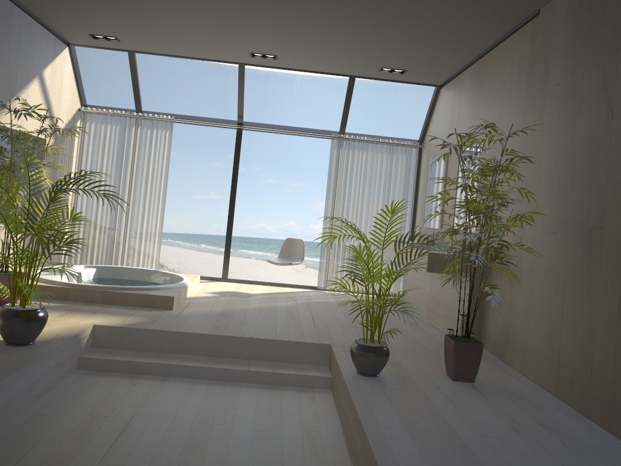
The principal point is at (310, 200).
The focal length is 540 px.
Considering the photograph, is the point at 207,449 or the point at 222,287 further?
the point at 222,287

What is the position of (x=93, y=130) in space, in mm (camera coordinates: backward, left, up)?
(-7001, 2835, 920)

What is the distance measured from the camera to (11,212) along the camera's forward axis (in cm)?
436

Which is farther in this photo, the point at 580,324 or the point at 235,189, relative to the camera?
the point at 235,189

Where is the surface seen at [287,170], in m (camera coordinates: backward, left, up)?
(-17.50, 0.74, 0.98)

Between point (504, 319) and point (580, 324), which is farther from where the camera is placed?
point (504, 319)

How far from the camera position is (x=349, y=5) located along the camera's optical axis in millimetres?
4442

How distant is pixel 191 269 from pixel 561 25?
48.3ft

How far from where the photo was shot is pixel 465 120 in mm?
5661

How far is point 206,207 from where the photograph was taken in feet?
56.2

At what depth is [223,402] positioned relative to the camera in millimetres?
3474

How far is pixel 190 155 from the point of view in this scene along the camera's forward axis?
668 inches

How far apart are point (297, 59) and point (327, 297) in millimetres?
2890

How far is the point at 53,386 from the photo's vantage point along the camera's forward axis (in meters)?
3.44

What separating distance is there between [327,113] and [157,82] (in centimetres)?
543

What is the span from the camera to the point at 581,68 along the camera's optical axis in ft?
11.5

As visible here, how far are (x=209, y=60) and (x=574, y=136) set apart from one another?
441cm

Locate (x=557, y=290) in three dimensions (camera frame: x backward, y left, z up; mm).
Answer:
(-3512, -1617, -586)

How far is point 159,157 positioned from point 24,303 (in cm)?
379

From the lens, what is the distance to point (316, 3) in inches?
176

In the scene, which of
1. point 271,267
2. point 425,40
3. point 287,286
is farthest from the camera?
point 271,267

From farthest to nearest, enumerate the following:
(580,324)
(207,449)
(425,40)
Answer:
(425,40)
(580,324)
(207,449)

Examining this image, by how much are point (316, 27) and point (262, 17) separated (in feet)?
1.69
